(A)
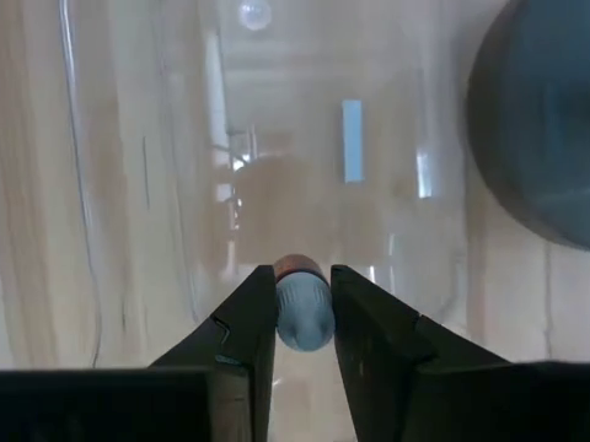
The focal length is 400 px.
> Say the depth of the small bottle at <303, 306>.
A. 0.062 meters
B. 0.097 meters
B.
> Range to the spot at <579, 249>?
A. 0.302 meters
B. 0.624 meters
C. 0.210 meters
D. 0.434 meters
C.
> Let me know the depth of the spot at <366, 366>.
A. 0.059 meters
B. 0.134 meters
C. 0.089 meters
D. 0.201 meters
C.
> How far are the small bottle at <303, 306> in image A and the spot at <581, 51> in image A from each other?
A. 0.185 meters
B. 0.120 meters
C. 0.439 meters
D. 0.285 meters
A.
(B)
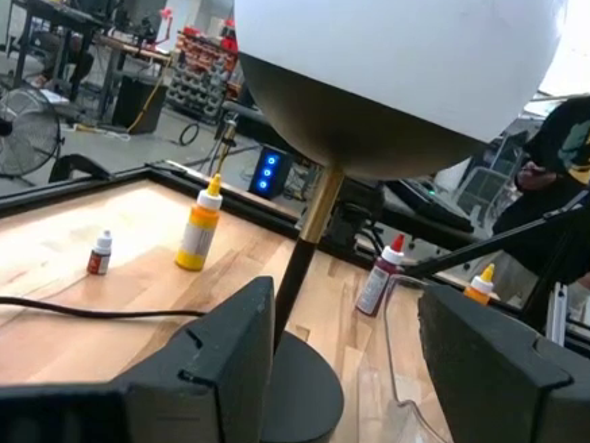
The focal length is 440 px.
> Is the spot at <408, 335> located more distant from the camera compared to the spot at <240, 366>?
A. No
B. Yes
B.
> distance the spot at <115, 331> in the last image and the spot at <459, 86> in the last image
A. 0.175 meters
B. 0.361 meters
B.
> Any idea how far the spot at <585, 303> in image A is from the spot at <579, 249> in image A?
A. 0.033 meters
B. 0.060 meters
A.
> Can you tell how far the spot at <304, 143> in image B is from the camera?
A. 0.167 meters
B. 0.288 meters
B.
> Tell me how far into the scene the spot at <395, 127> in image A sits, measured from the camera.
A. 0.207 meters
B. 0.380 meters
A.
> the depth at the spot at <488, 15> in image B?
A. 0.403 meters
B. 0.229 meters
B.
